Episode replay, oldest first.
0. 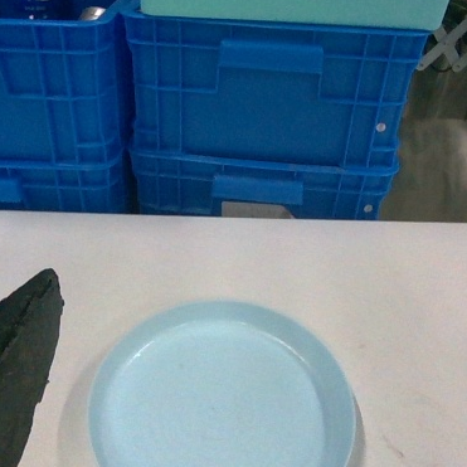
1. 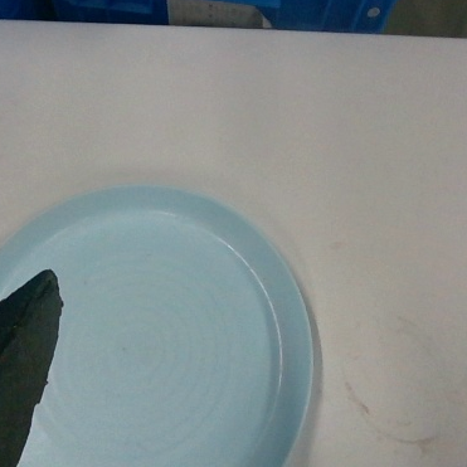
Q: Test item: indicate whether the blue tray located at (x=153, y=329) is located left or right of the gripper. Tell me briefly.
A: My answer: left.
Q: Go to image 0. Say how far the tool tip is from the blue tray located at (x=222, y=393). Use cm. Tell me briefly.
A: Around 30.4 centimeters, I'd say.
